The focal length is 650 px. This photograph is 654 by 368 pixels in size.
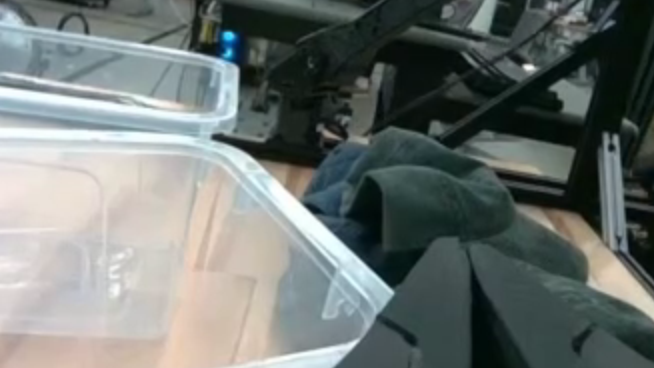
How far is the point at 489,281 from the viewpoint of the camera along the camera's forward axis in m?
0.087

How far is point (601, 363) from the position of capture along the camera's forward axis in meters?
0.064

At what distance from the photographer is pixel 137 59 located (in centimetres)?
50.4

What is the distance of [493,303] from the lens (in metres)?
0.081

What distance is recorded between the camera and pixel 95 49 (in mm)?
502

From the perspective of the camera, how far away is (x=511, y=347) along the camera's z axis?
0.073 meters

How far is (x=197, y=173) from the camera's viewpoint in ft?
1.092

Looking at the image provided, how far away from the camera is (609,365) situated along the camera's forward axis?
0.063 metres
